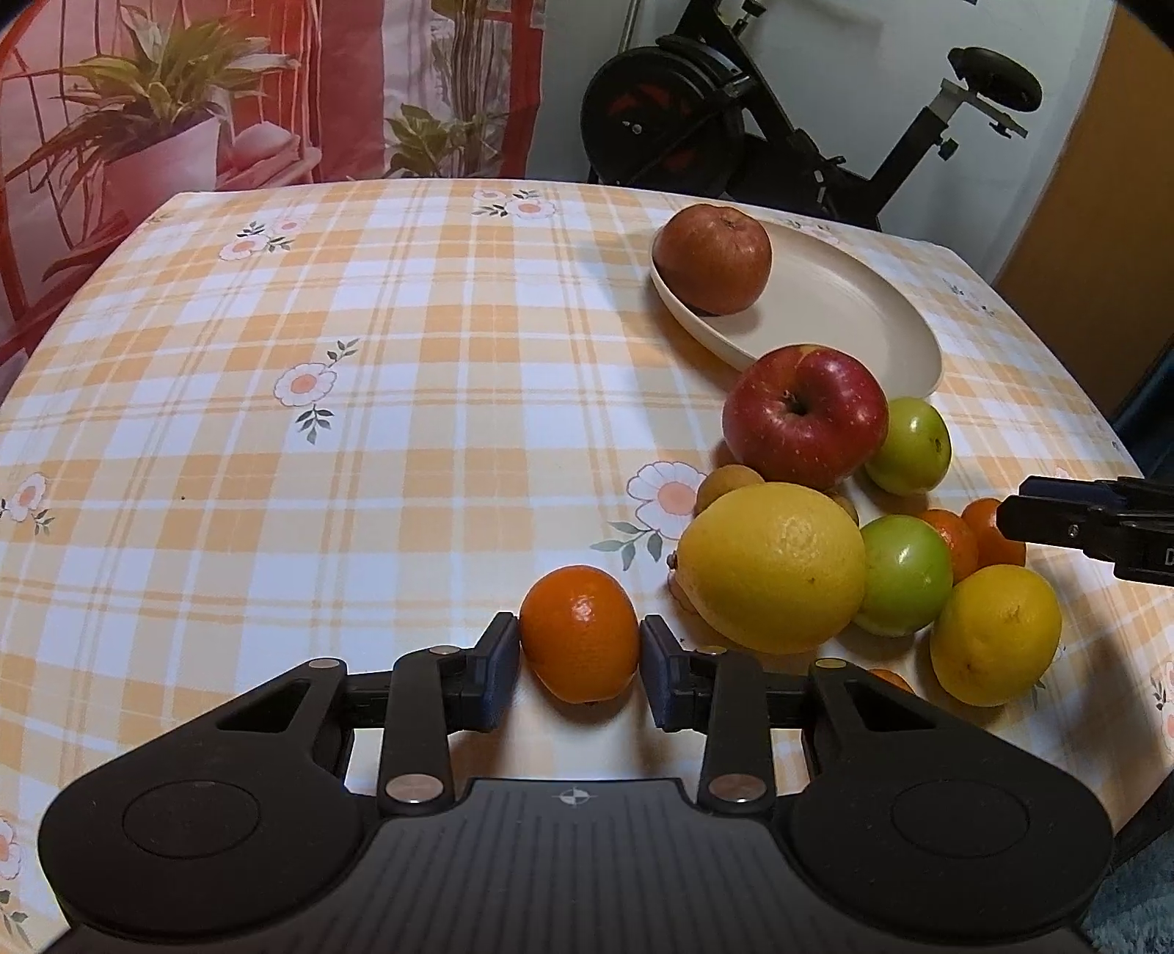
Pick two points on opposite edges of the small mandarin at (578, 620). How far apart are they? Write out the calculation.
Real size ≈ 3.8 cm
Opposite edges: (573, 565), (586, 703)
Apparent size = √((586 − 573)² + (703 − 565)²) = 139 px
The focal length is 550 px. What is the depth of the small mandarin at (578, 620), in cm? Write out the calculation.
Depth = focal length × real size / apparent size = 550 × 3.8 / 139 = 15.0 cm
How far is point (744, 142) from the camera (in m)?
1.06
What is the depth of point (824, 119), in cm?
107.9
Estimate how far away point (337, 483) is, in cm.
20.4
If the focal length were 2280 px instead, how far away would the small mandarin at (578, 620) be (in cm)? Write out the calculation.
Depth = focal length × real size / apparent size = 2280 × 3.8 / 139 = 62.3 cm
